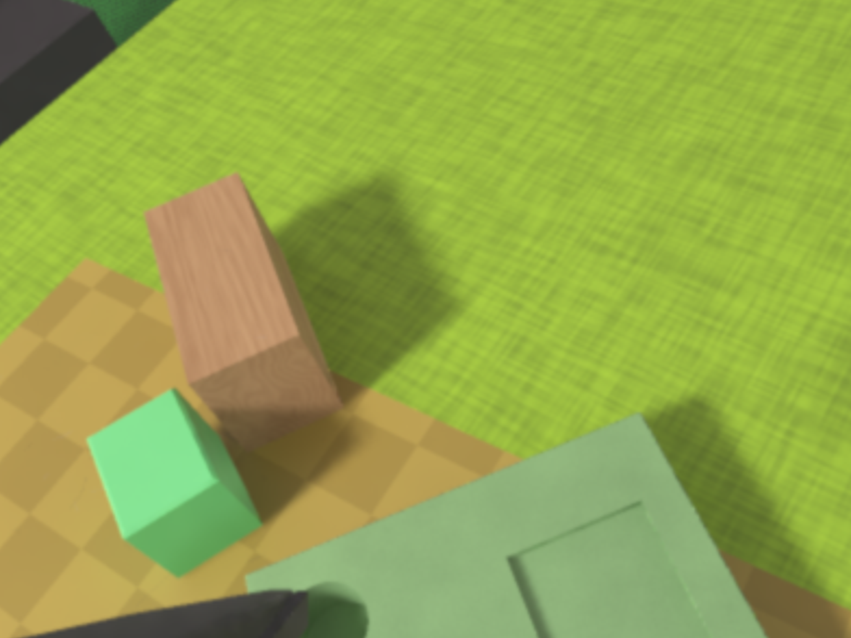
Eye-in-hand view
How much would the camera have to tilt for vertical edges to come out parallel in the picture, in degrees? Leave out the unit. 52
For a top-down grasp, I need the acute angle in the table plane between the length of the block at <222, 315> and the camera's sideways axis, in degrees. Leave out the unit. 69
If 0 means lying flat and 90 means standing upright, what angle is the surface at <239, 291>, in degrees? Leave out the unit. 0
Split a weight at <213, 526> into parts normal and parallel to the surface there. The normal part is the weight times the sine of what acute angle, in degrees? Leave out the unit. 0
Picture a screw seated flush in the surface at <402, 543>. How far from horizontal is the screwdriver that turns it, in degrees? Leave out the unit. 90
